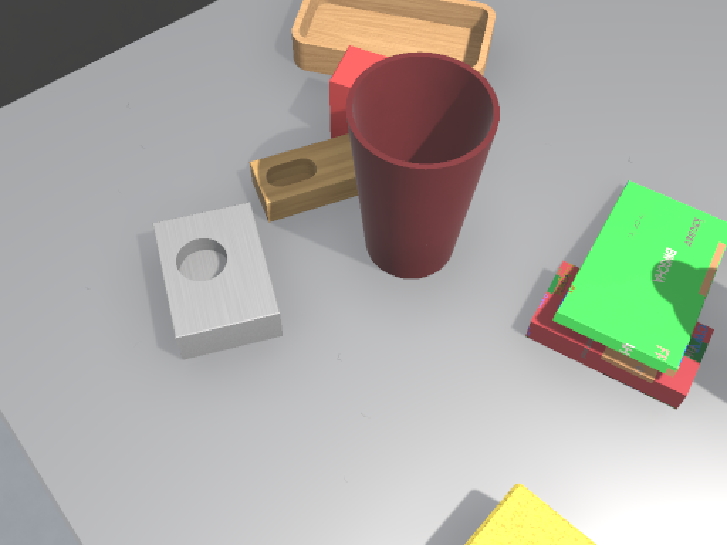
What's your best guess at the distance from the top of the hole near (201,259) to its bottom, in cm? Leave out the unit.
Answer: 1.1
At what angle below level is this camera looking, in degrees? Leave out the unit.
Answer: 58
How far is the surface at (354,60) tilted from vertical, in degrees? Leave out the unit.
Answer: 90
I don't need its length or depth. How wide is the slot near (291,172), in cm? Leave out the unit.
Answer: 1.6
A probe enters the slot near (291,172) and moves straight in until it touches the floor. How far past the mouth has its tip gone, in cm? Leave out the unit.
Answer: 1.4
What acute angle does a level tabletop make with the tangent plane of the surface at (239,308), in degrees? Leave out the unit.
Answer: 0
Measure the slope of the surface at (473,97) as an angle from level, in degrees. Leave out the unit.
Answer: 84
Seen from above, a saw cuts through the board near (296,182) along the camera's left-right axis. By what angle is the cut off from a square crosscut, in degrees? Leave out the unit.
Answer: 68
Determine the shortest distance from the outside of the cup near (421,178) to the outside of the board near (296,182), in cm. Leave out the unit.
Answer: 1.5
